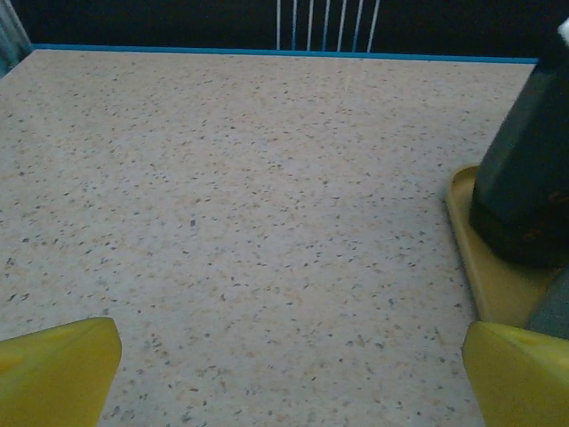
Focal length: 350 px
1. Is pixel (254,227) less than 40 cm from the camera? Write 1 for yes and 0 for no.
1
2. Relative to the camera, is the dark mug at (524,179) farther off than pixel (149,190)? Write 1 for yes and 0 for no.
0
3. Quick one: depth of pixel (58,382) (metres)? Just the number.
0.071
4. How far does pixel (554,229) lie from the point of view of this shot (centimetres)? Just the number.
16.8
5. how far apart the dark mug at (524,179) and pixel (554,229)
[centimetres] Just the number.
3.0
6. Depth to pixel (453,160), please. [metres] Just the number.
0.266
